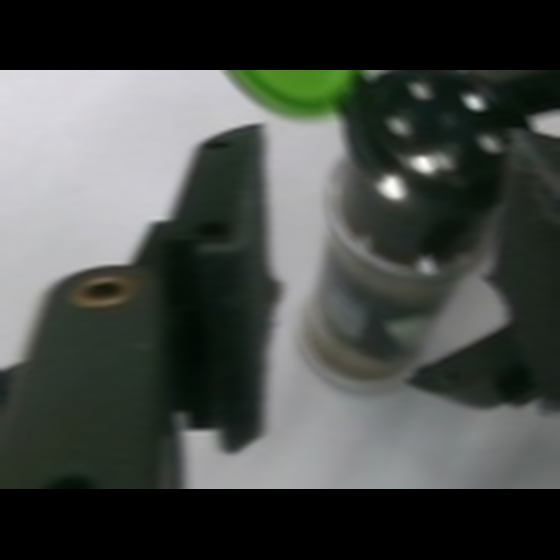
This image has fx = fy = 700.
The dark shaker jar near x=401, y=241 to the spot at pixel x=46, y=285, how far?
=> 13.4 cm
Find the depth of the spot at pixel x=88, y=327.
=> 7.3 cm
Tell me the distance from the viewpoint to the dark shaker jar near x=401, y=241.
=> 14.7 cm
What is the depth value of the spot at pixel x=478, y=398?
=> 16.3 cm
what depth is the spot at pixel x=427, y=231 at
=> 14.2 cm
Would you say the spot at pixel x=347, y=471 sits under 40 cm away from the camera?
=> Yes
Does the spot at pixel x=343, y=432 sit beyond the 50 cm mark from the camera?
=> No
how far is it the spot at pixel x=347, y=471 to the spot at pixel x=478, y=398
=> 5.9 cm
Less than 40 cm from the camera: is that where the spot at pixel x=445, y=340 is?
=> Yes
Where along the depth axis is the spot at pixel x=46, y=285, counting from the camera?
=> 23.4 cm
